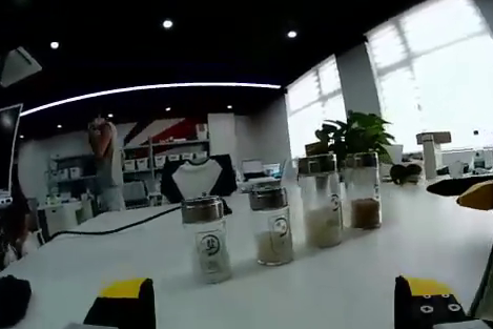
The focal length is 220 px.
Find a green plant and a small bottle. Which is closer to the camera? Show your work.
Green plant: pixel (364, 132), depth ~ 91.1 cm
Small bottle: pixel (316, 169), depth ~ 28.3 cm
Comparison: 28.3 < 91.1
Closer: small bottle
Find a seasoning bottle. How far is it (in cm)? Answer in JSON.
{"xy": [202, 211], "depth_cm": 20.5}
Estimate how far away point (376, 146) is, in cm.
96.5
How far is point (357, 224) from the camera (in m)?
0.342
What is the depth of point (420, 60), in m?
1.832
